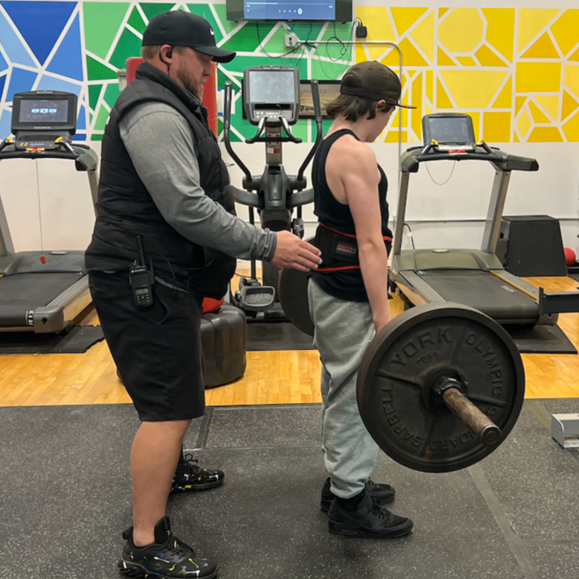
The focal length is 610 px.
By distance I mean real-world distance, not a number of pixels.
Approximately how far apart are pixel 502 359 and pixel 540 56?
5.41 meters

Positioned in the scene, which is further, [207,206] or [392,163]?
[392,163]

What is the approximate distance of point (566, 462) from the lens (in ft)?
8.15

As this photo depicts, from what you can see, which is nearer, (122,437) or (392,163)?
(122,437)

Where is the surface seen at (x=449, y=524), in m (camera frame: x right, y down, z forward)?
(0.55, 0.81, 2.09)

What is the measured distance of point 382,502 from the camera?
2.22 metres

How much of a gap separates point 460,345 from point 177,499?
1.30 meters

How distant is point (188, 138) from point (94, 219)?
4.70m

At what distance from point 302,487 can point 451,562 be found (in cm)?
63

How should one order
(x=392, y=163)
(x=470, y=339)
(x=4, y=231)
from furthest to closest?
(x=392, y=163), (x=4, y=231), (x=470, y=339)

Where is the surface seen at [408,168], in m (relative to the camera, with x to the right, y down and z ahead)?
(0.91, -0.93, 4.66)

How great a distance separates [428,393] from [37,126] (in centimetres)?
418

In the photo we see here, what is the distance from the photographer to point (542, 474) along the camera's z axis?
7.89ft

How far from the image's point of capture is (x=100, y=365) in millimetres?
3730

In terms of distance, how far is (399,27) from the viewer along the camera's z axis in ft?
19.1

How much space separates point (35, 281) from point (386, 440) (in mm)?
3995

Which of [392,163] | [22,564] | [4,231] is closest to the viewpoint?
[22,564]

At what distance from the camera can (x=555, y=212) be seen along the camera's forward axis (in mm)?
6289

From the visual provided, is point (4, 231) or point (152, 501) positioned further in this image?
point (4, 231)

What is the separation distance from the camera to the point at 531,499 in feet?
7.32

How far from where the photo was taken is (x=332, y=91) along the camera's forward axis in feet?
19.2

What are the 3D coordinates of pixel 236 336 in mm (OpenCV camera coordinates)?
(-290, 260, 3352)

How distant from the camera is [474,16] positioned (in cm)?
584
